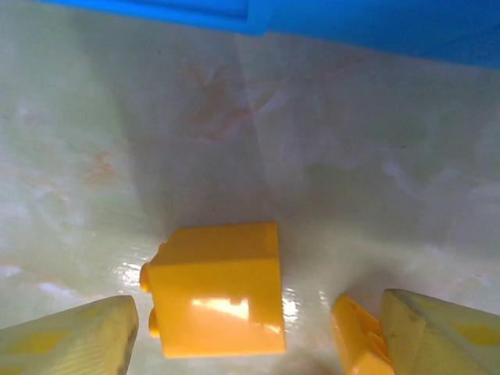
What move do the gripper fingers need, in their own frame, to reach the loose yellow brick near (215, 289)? Left by 1.2 cm, up by 0.9 cm, back by 0.2 cm.
